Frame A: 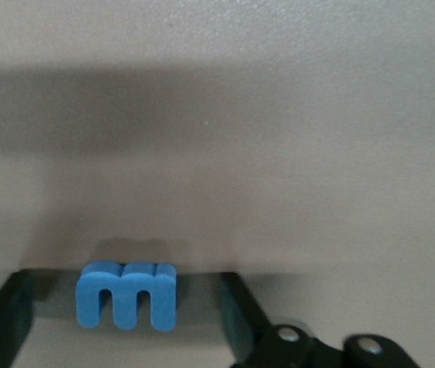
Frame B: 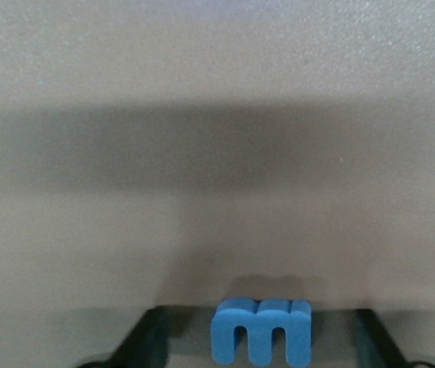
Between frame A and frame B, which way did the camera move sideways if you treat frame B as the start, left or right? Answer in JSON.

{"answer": "right"}

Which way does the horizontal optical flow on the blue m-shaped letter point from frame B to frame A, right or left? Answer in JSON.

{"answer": "left"}

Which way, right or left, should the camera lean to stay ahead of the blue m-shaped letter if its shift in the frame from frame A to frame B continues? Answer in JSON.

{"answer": "right"}

